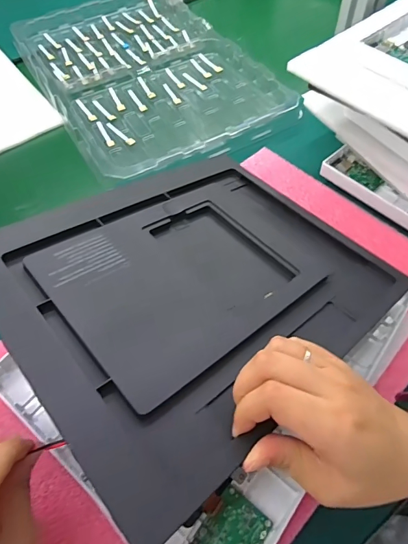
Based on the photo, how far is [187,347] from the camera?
0.275 m

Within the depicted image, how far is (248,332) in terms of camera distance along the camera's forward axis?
0.296m

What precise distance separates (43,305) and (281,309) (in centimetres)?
17.8

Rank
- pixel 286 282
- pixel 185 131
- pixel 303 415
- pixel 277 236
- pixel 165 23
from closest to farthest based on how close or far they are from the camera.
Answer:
pixel 303 415
pixel 286 282
pixel 277 236
pixel 185 131
pixel 165 23

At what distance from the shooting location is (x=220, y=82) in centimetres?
62.4

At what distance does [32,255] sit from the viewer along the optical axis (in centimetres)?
31.1

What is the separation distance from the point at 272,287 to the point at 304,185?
0.198 m

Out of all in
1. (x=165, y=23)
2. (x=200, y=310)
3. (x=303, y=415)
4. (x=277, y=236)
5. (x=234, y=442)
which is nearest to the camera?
(x=303, y=415)

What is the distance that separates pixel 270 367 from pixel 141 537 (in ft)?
0.344

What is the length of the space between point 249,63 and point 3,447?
23.83 inches

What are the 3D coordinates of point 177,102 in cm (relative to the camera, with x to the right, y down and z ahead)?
(-4.1, -26.1, 59.9)

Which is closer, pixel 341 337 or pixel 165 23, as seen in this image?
pixel 341 337

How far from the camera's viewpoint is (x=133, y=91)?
2.015 ft

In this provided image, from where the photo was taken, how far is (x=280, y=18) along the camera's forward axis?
35.56 inches

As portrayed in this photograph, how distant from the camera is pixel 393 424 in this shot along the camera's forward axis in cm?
23.9

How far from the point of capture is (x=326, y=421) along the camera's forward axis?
0.215 metres

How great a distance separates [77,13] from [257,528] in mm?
868

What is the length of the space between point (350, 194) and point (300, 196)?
6.3 cm

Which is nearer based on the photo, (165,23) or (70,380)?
(70,380)

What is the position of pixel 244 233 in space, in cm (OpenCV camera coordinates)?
(3.7, -3.6, 36.8)

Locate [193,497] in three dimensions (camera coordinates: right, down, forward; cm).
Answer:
(-0.5, 11.7, 21.5)

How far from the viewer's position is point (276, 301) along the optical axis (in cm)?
32.1

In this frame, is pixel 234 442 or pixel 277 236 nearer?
pixel 234 442
